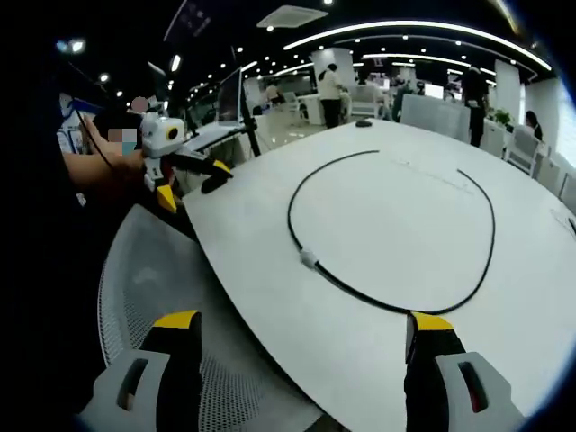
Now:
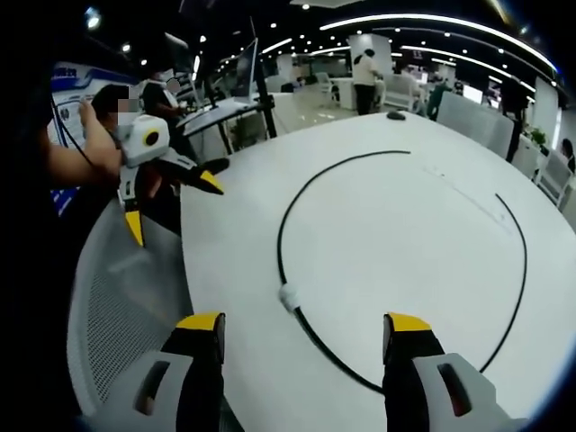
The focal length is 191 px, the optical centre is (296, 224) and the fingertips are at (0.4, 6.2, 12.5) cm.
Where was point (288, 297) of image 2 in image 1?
[307, 255]
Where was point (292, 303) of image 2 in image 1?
[311, 259]
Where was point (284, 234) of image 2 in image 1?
[291, 219]
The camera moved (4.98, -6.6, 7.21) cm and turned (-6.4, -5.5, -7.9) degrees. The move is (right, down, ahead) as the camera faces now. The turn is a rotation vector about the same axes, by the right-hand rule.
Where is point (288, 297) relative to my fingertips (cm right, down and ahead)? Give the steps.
Same point in image 1: (307, 255)
Lens distortion: small
With the camera's turn undone = (307, 255) rotated by (6.4, 5.5, 7.9) degrees = (322, 236)
Parallax in y = 236 - 297 = -61 px
Pixels from centre = 236 - 224 = 12 px
Depth = (focal length × move down - pixels from centre × move ahead) / parallax = (191 × (-6.6) - 12 × 7.21) / (-61) = (-1260.6 - 86.52) / (-61) = -1347.12 / (-61) = 22.1 cm
Right of the camera ≈ -1.0 cm
Down from the camera ≈ 9.0 cm
Offset = (right, down, depth) - fingertips = (-1.0, 9.0, 22.1) - (0.4, 6.2, 12.5) = (-1.4, 2.8, 9.6) cm
Is that point where the fingertips would close? no
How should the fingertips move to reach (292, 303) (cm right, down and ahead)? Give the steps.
Same point in image 1: (311, 259)
Lens distortion: small
With the camera's turn undone = (311, 259) rotated by (6.4, 5.5, 7.9) degrees = (326, 241)
Parallax in y = 241 - 303 = -62 px
Pixels from centre = 241 - 224 = 17 px
Depth = (focal length × move down - pixels from centre × move ahead) / parallax = (191 × (-6.6) - 17 × 7.21) / (-62) = (-1260.6 - 122.57) / (-62) = -1383.17 / (-62) = 22.3 cm
Right of the camera ≈ -0.5 cm
Down from the camera ≈ 9.8 cm
Offset = (right, down, depth) - fingertips = (-0.5, 9.8, 22.3) - (0.4, 6.2, 12.5) = (-0.9, 3.6, 9.8) cm
Is that point where the fingertips would close? no
